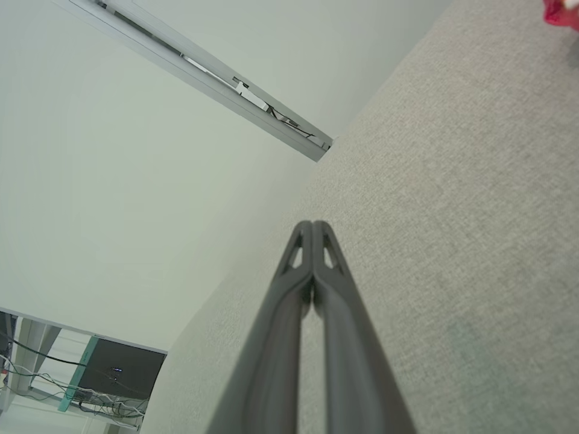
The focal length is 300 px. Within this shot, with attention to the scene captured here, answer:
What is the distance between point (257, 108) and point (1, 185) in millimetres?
617

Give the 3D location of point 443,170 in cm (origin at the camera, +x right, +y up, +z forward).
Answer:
(10.0, 3.0, 18.5)

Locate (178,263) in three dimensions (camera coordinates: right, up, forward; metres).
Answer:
(-0.325, -0.137, 0.903)

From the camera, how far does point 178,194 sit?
2.494 feet

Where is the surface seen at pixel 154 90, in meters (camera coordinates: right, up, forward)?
(-0.268, 0.254, 0.611)

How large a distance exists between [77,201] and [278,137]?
20.20 inches

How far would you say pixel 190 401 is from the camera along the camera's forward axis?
16.50 inches

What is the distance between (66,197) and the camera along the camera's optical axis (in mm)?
743

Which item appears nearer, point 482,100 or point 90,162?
point 482,100

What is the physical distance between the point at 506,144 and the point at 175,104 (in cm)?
62.5

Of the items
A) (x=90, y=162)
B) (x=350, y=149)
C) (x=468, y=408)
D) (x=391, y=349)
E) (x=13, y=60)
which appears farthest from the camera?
(x=90, y=162)

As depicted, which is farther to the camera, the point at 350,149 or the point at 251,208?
the point at 251,208

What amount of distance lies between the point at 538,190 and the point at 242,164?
64.6 cm

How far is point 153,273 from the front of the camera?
0.92 metres

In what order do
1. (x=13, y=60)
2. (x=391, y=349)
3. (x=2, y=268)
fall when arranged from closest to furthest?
(x=391, y=349)
(x=13, y=60)
(x=2, y=268)

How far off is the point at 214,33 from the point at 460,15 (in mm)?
455

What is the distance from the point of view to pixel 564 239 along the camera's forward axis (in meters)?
0.11

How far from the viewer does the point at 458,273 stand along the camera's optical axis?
0.15m

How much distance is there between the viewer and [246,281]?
0.43m

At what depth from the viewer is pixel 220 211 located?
2.629 feet

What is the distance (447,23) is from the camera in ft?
0.89

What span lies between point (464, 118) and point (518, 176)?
0.220 feet

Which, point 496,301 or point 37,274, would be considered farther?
point 37,274
